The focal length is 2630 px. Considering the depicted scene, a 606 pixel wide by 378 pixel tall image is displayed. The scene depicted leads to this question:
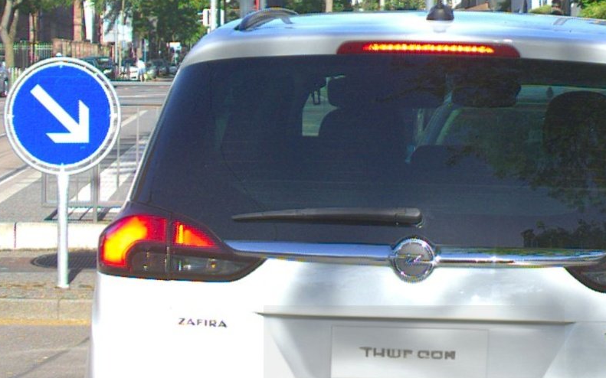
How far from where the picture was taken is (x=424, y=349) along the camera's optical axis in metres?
6.28

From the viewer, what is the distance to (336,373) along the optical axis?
638 cm

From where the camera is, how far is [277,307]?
6294 mm

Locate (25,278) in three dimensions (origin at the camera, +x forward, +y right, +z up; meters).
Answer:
(15.69, -1.65, -0.53)

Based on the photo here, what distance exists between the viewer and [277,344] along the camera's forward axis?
20.6ft

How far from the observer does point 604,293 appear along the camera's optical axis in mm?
6255

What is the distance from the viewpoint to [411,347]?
20.8ft

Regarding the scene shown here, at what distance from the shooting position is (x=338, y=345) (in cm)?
640

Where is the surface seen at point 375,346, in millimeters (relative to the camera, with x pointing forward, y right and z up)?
(6372, 175, -378)

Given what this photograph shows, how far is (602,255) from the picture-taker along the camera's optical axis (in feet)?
20.3

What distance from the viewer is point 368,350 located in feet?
20.7
